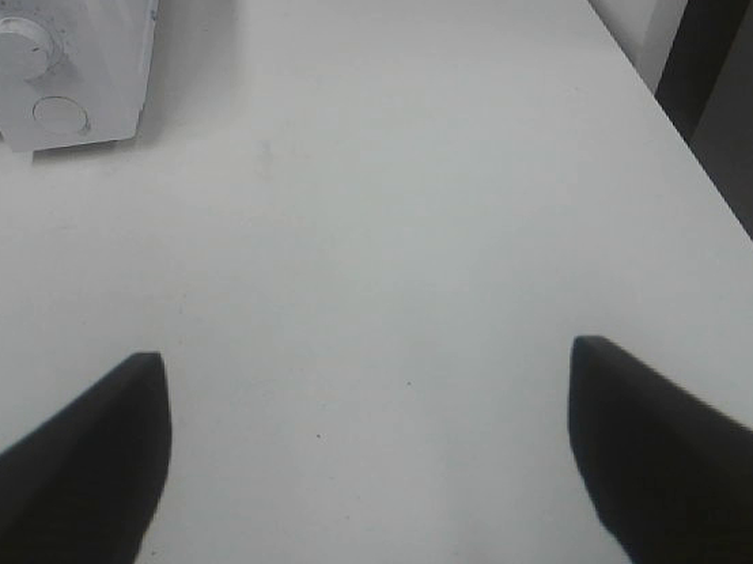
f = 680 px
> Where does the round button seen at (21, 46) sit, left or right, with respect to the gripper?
left
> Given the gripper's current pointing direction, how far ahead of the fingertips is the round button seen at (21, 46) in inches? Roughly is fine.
14 inches
